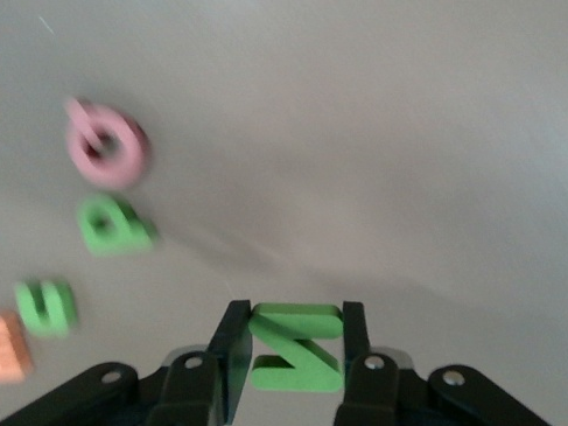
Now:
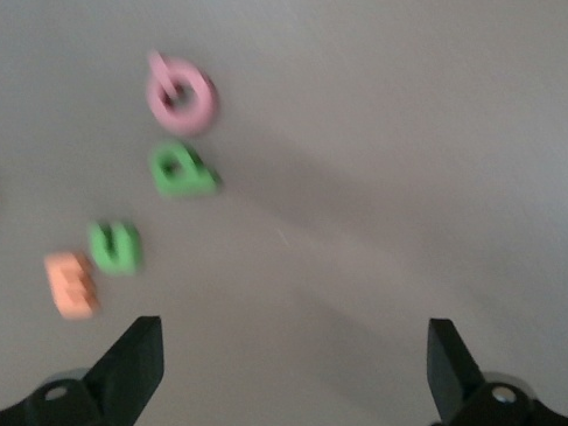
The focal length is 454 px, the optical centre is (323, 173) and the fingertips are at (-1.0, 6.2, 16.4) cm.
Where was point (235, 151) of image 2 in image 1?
[171, 202]
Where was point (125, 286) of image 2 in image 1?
[60, 344]
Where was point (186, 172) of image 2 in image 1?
[118, 228]
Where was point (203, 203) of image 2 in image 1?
[140, 257]
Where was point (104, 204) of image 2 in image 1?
[30, 263]
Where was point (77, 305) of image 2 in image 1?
[7, 368]
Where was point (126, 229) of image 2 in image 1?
[57, 287]
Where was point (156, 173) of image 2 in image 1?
[86, 229]
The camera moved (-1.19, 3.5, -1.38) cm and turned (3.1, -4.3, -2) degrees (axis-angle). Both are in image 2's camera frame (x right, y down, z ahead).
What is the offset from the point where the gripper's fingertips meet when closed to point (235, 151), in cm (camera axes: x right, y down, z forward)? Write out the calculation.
Match in image 1: (171, 202)
Lens distortion: small
Without the rotation = (171, 202) rotated by (-3.1, 4.3, 2) degrees = (206, 221)
Shift in y = 221 − 151 = 70 px
Pixels from centre = 221 − 173 = 48 px
Depth = (focal length × move down − pixels from centre × move ahead) / shift = (454 × 3.5 − 48 × (-1.38)) / 70 = (1589 − (-66.24)) / 70 = 1655.24 / 70 = 23.6 cm
Right of the camera = (x − centre x) × depth / focal length = (235 − 323) × 23.6 / 454 = -4.6 cm
Down from the camera = (y − centre y) × depth / focal length = (151 − 173) × 23.6 / 454 = -1.1 cm
From the fingertips = (right, down, depth) − fingertips = (-4.6, -1.1, 23.6) − (-1.0, 6.2, 16.4) = (-3.6, -7.3, 7.2) cm
If I closed now, would that point be between the fingertips? no
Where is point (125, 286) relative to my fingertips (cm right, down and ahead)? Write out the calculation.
Match in image 1: (60, 344)
Lens distortion: small
Without the rotation = (60, 344) rotated by (-3.1, 4.3, 2) degrees = (93, 356)
Shift in y = 356 − 286 = 70 px
Pixels from centre = 356 − 173 = 183 px
Depth = (focal length × move down − pixels from centre × move ahead) / shift = (454 × 3.5 − 183 × (-1.38)) / 70 = (1589 − (-252.54)) / 70 = 1841.54 / 70 = 26.3 cm
Right of the camera = (x − centre x) × depth / focal length = (125 − 323) × 26.3 / 454 = -11.5 cm
Down from the camera = (y − centre y) × depth / focal length = (286 − 173) × 26.3 / 454 = 6.5 cm
From the fingertips = (right, down, depth) − fingertips = (-11.5, 6.5, 26.3) − (-1.0, 6.2, 16.4) = (-10.5, 0.3, 9.9) cm
If I closed now, would that point be between the fingertips? no
